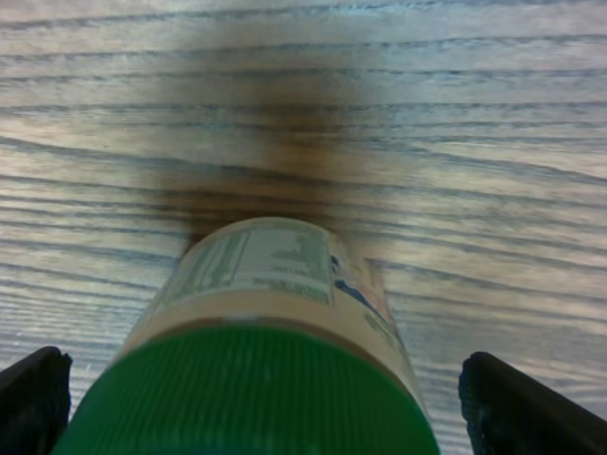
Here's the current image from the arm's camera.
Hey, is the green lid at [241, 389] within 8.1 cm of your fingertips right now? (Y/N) Y.
